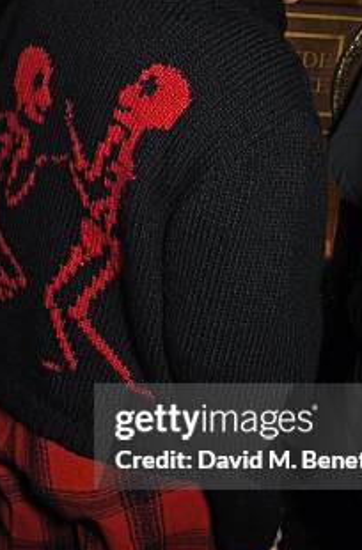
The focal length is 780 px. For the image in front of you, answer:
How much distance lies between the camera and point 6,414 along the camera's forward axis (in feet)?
4.30

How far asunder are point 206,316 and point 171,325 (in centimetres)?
6

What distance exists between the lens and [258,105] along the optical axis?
0.91 m

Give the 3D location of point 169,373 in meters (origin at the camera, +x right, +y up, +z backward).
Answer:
(-0.02, -0.14, -1.12)

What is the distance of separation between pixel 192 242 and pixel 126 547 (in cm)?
54

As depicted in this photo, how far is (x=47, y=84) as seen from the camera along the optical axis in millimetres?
1049

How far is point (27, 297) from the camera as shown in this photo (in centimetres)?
116

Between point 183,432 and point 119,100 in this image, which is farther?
point 183,432

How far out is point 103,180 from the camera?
3.29 feet

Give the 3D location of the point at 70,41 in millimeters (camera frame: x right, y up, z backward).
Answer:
(-145, 304, -1014)

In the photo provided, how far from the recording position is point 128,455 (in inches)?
46.7

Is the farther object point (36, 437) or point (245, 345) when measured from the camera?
point (36, 437)

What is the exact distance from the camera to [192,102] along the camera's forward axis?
0.91 meters

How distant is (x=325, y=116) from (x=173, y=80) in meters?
1.67

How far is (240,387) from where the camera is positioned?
1.05 metres

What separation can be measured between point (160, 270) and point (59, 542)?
68 cm

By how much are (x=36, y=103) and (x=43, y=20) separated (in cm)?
11

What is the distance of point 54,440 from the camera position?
46.8 inches

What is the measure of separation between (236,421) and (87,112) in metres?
0.47

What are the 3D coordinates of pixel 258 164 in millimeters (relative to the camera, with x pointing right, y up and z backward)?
(91, 131, -920)

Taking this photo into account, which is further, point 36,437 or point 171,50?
point 36,437
